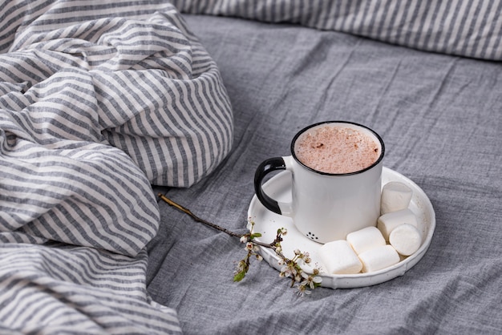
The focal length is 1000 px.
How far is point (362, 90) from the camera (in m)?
1.144
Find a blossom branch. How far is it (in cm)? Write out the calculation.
Position in the image: (253, 249)
Edge pixels: (158, 195), (320, 284)
Size in pixels = sqrt((320 - 158)**2 + (284 - 195)**2) = 185 px
Real size ~ 16.4 cm
Depth = focal length * real size / size in pixels = 1000 * 16.4 / 185 = 88.6 cm
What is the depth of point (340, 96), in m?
1.139
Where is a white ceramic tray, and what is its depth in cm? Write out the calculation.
Position in the image: (312, 248)
Edge pixels: (248, 227), (431, 240)
Size in pixels = sqrt((431 - 248)**2 + (240 - 227)**2) = 183 px
Real size ~ 17.4 cm
Depth = focal length * real size / size in pixels = 1000 * 17.4 / 183 = 95.1 cm
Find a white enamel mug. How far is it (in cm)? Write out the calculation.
Position in the image: (326, 191)
Edge pixels: (256, 191), (379, 191)
Size in pixels = 379 - 256 = 123 px
Real size ~ 11.2 cm
Depth = focal length * real size / size in pixels = 1000 * 11.2 / 123 = 91.1 cm
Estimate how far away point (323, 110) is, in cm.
112.0
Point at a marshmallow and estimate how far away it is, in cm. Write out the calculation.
Position in the image: (378, 258)
Edge pixels: (362, 263), (397, 253)
Size in pixels = sqrt((397 - 362)**2 + (263 - 253)**2) = 36 px
Real size ~ 3.2 cm
Depth = focal length * real size / size in pixels = 1000 * 3.2 / 36 = 88.9 cm
